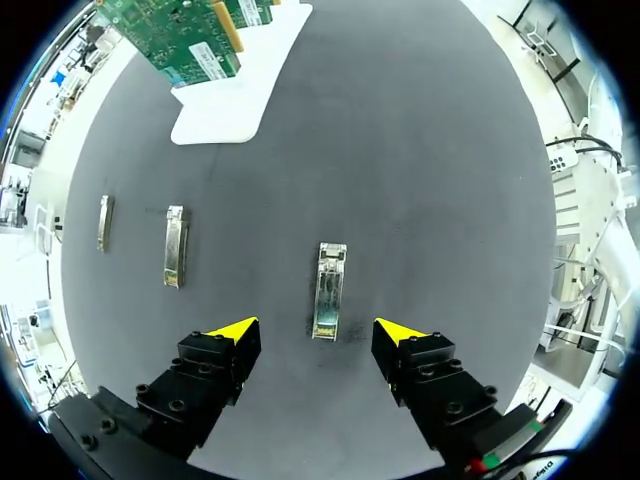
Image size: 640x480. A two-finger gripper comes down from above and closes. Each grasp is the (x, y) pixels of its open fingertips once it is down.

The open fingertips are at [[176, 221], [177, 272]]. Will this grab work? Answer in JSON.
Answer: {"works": false, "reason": "too_narrow"}

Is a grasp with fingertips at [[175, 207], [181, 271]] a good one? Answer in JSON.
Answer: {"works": false, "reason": "finger_hits_object"}

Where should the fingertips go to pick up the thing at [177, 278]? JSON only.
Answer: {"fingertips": [[160, 244], [194, 249]]}

